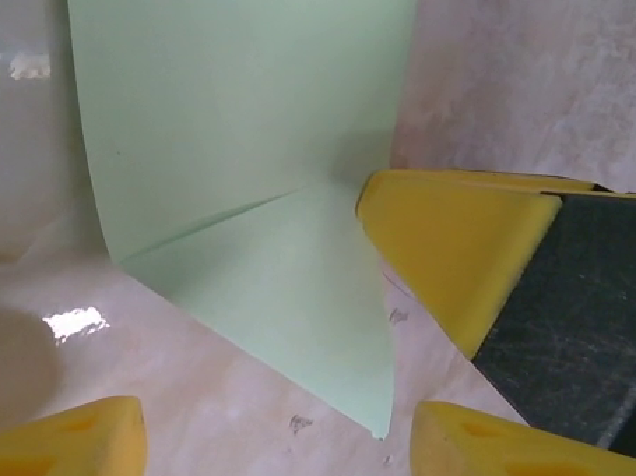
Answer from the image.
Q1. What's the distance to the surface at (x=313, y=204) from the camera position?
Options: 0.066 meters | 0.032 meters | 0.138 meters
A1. 0.138 meters

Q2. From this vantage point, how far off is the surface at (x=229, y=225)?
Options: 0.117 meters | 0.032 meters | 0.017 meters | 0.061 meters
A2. 0.117 meters

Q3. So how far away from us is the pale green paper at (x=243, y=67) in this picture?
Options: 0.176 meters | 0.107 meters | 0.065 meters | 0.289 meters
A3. 0.107 meters

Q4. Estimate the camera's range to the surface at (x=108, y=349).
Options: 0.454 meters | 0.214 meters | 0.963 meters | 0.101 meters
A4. 0.101 meters

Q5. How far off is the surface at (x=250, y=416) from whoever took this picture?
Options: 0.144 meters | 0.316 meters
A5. 0.144 meters

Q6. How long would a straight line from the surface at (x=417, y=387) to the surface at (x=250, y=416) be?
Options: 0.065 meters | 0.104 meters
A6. 0.104 meters

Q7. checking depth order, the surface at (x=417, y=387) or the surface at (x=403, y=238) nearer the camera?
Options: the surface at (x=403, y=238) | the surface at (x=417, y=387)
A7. the surface at (x=403, y=238)

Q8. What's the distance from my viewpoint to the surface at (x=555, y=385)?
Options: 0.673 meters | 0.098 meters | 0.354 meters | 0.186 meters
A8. 0.098 meters

